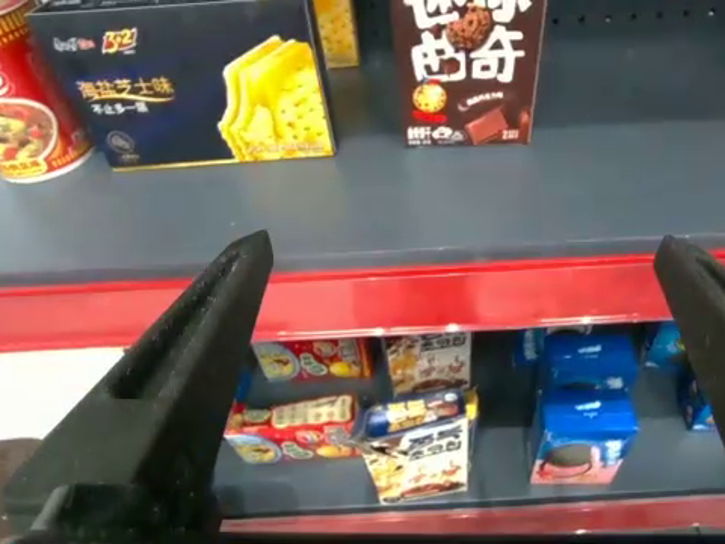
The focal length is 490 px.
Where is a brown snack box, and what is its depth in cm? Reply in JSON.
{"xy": [465, 40], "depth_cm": 29.4}
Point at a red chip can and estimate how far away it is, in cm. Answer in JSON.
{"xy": [9, 114], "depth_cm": 30.6}
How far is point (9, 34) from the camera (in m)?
0.284
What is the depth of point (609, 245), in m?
0.278
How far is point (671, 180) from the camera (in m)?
0.318
